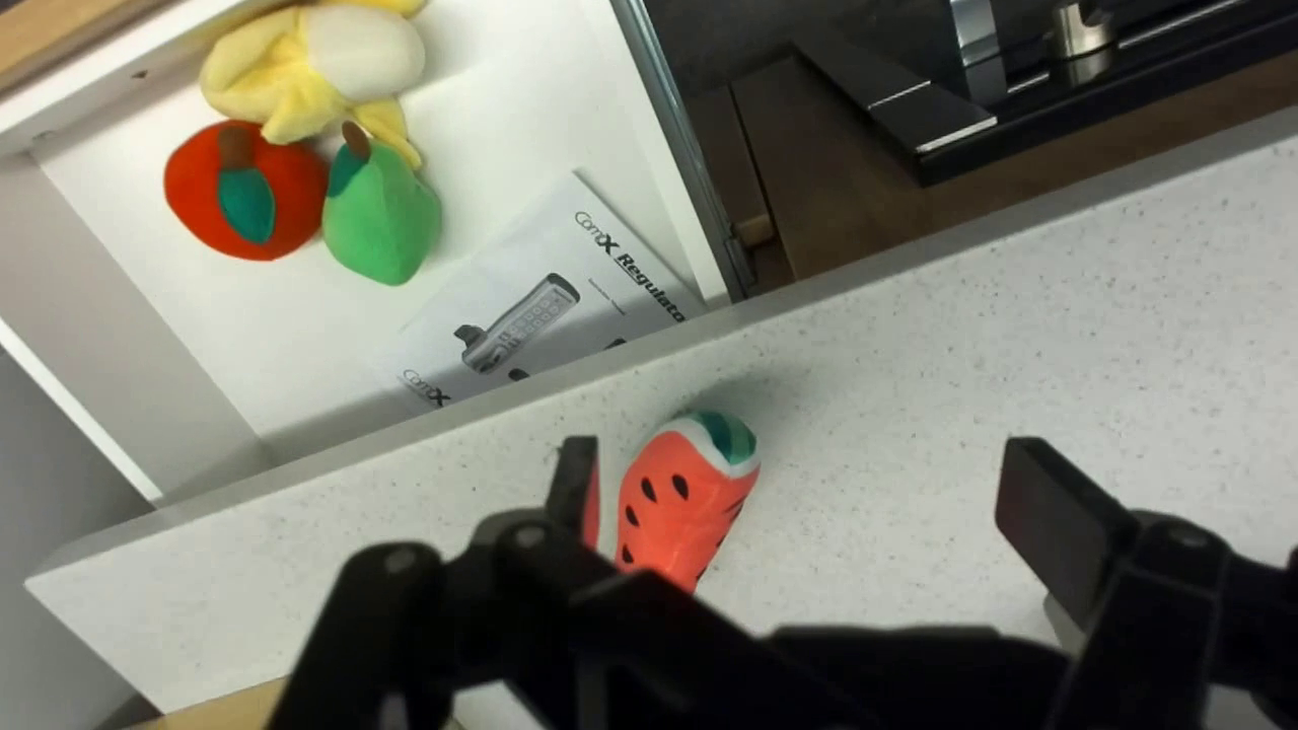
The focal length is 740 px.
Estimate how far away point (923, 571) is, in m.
0.385
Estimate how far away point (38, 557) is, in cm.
50.6
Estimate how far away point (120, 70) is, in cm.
35.9
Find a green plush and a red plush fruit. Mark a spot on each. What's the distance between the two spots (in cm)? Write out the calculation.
Green plush: pixel (384, 217), depth ≈ 41.8 cm
Red plush fruit: pixel (295, 198), depth ≈ 42.2 cm
Difference in the image plane ≈ 5.3 cm
Depth difference = 42.2 - 41.8 = 0.4 cm
Straight-line distance = √(difference in the image plane² + depth difference²) = √(5.3² + 0.4²) = 5.3 cm
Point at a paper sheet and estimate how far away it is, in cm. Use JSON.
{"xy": [608, 254], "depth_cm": 47.5}
